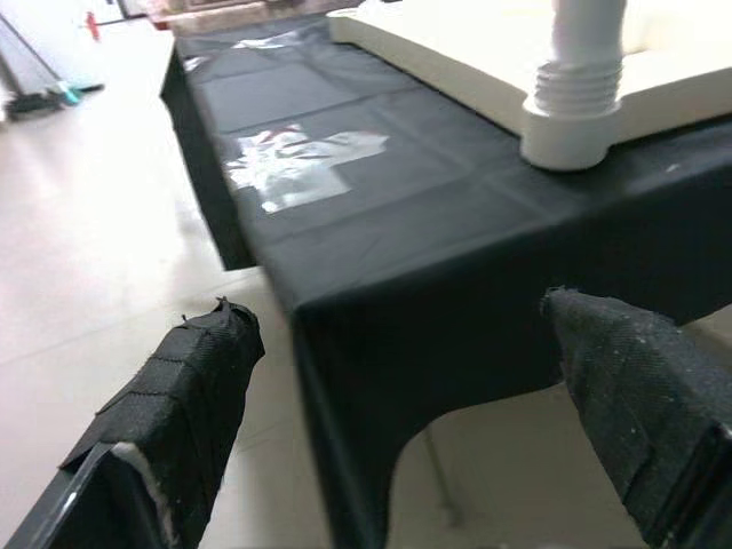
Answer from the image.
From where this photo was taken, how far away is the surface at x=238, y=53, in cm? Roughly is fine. 70
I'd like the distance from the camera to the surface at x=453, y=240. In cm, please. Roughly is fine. 27
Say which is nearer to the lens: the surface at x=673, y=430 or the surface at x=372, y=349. surface at x=673, y=430
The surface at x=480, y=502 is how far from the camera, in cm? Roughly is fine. 80
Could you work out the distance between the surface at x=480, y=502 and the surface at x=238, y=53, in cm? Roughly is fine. 83
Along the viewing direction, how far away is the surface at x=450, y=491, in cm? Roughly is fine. 82
